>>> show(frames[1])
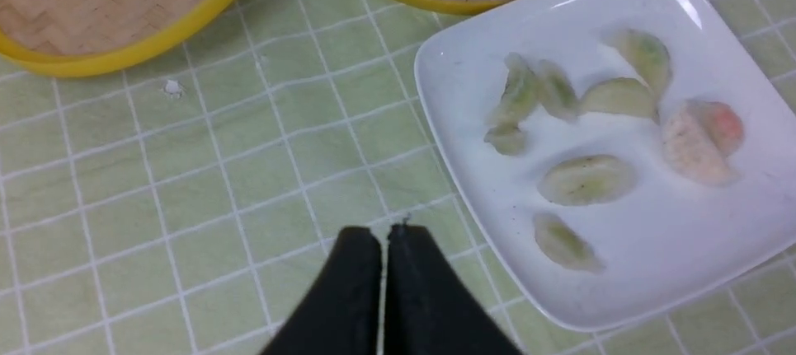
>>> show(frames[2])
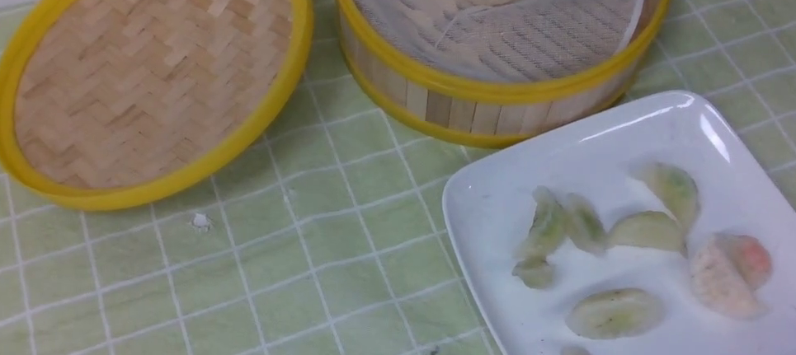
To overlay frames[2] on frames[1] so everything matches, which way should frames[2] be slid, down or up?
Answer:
Up
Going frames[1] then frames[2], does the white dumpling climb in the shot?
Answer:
No
